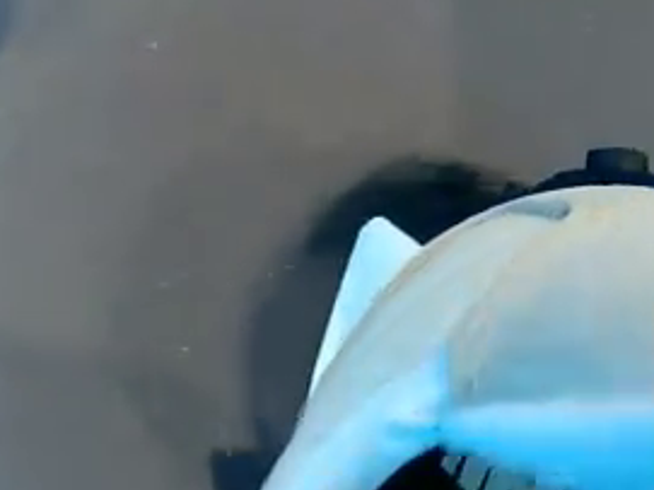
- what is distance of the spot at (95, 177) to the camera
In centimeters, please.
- Somewhere near 15.0 centimeters.
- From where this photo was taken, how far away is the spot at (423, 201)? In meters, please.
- Somewhere near 0.136 meters.
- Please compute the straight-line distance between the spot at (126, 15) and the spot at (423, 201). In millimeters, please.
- roughly 121 millimeters
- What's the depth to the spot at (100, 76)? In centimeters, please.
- 15.3 centimeters, roughly.
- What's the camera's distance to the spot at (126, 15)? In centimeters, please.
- I'd estimate 15.4 centimeters.
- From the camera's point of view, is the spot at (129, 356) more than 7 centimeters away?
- yes
